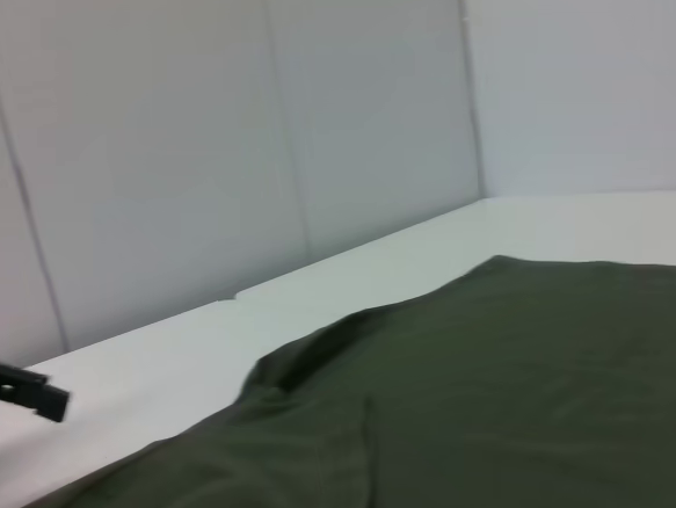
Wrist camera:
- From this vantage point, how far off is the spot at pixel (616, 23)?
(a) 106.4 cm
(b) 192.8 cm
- a
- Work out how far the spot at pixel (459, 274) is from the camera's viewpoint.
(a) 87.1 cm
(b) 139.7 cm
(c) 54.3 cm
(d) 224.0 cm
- a
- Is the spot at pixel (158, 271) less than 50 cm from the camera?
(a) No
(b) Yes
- a
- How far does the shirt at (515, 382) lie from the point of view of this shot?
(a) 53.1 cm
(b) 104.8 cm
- a
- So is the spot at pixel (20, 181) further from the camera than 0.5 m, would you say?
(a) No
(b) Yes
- b
